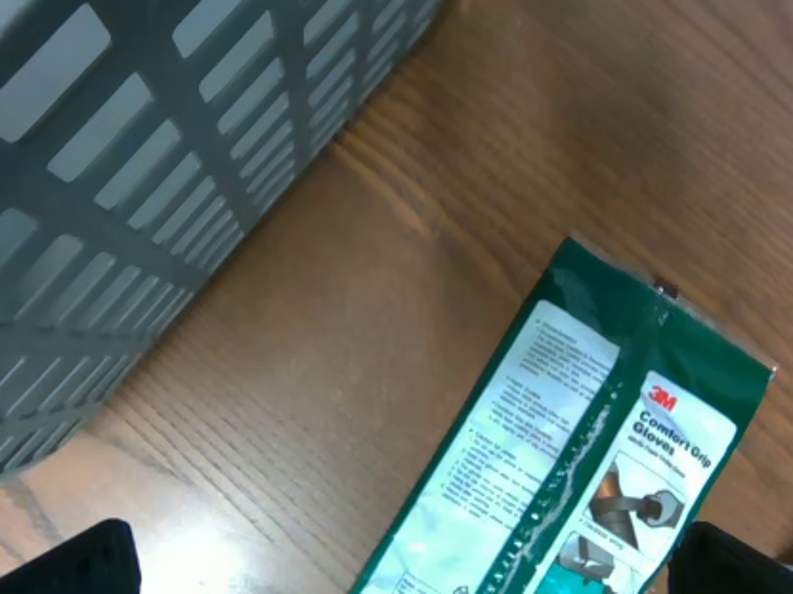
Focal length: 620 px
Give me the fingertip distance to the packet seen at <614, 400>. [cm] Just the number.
26.2
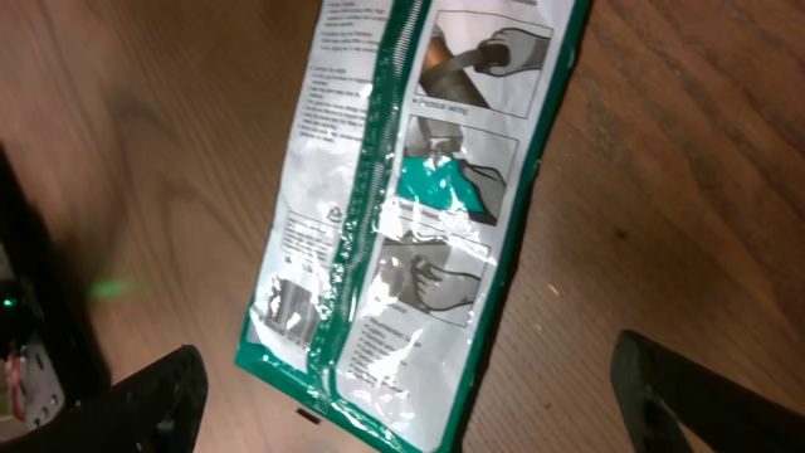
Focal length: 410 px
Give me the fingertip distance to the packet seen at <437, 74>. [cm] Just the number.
13.7
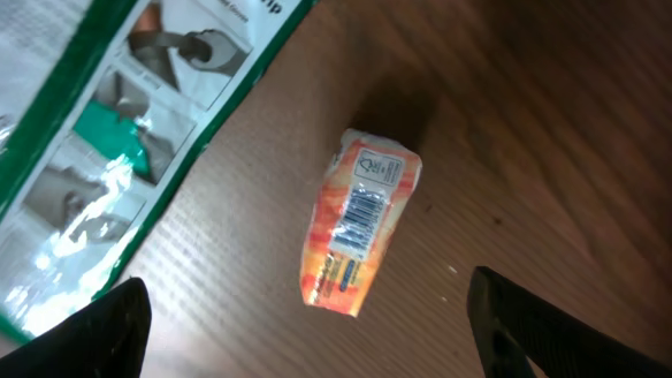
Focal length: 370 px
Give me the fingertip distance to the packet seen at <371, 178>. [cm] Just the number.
6.7
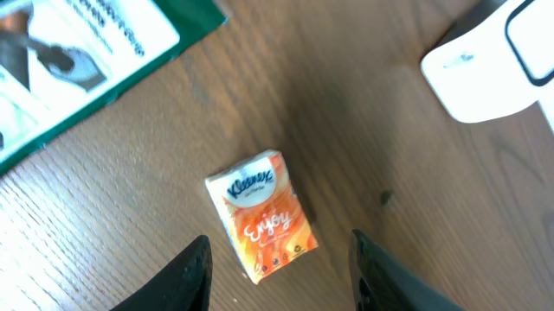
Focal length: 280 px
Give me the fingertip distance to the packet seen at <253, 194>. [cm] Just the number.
8.3
